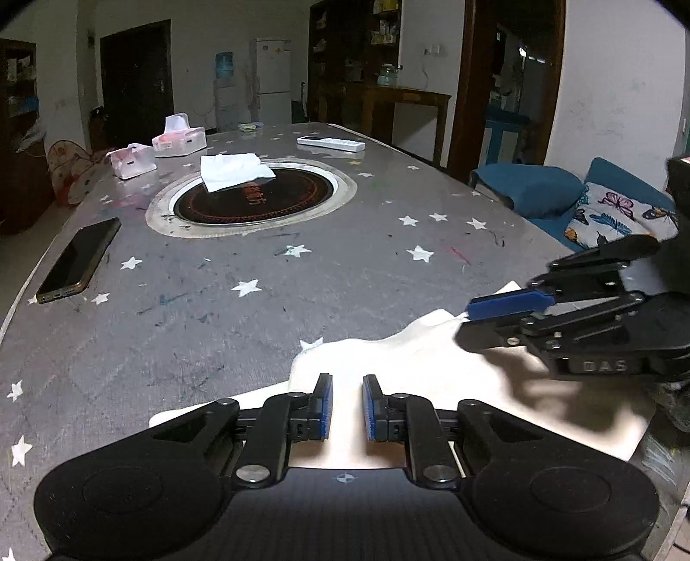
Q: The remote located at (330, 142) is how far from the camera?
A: 0.624m or so.
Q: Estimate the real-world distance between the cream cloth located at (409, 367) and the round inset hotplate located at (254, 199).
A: They're about 0.336m apart.
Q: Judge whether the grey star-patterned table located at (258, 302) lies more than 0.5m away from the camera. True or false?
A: false
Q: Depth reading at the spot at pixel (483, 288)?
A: The camera is 0.270m from the spot at pixel (483, 288).
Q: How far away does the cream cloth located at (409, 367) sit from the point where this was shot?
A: The camera is 0.183m from the cream cloth located at (409, 367).
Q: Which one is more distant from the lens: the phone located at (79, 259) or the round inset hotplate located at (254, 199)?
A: The round inset hotplate is the farther one.
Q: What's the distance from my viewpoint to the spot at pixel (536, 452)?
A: Estimated at 0.061m.
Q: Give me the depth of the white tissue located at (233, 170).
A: Somewhere near 0.496m.
